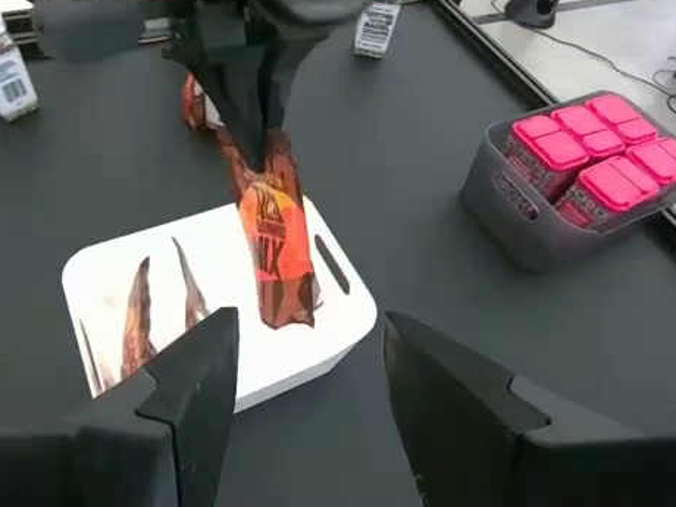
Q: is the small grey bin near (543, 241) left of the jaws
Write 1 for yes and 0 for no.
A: 0
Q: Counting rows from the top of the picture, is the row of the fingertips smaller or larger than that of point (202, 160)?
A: larger
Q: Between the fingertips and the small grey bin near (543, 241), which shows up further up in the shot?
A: the small grey bin near (543, 241)
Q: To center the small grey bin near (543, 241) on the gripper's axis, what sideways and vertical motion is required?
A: right: 9.3 inches, down: 3.6 inches
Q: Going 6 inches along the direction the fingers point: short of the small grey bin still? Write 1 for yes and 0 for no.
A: 1
